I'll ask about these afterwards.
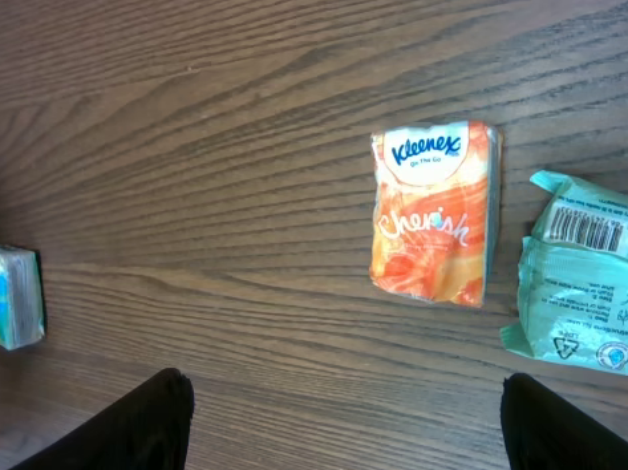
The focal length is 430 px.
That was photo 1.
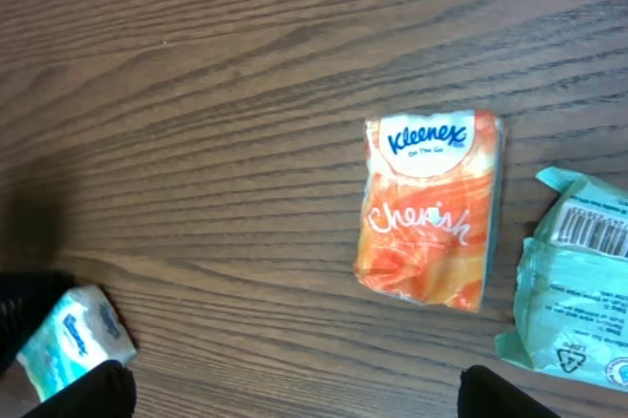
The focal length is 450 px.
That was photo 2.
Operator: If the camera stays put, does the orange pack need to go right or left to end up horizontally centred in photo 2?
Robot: Left.
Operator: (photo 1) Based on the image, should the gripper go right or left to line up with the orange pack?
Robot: Right.
